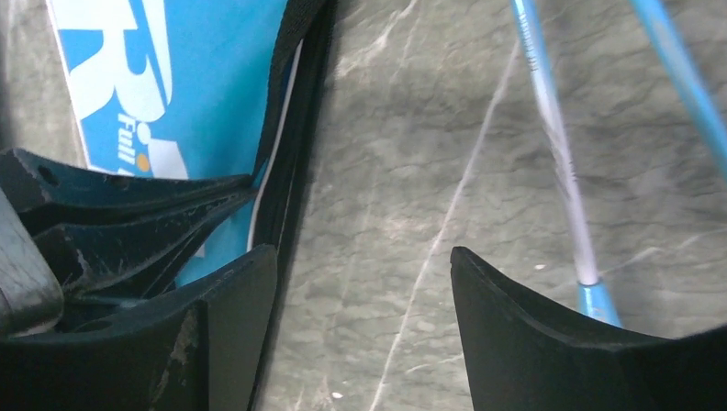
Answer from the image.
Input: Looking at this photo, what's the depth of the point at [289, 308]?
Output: Roughly 27.1 cm.
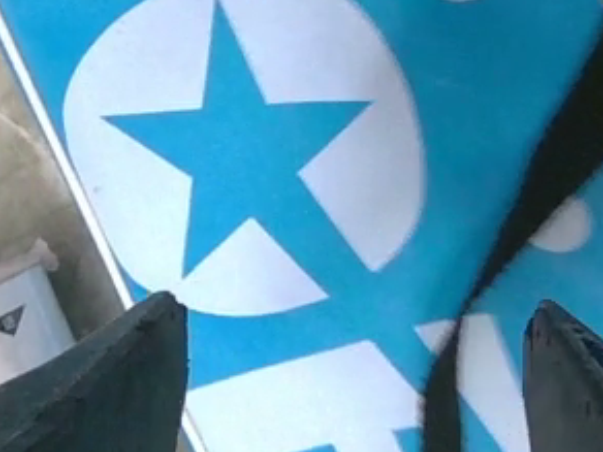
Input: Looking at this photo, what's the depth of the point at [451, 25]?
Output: Roughly 20.6 cm.
